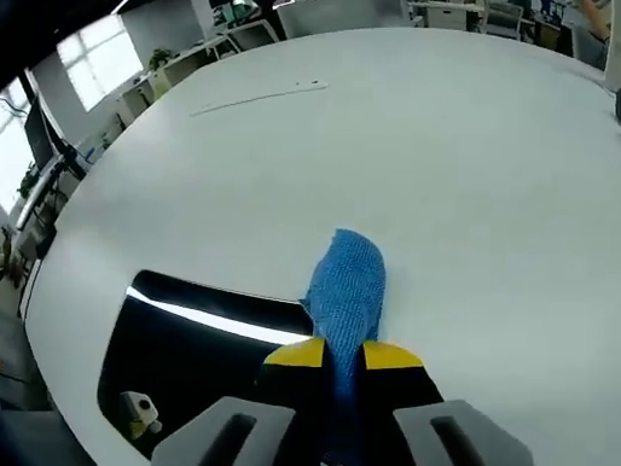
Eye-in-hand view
1. What's the 3D distance point (176, 76) to the blue cleaning cloth seen at (344, 289)?
397 centimetres
2. Range to the blue cleaning cloth seen at (344, 289)?
10 centimetres
3. Say which is more distant from the camera: point (421, 251) or point (176, 76).
point (176, 76)
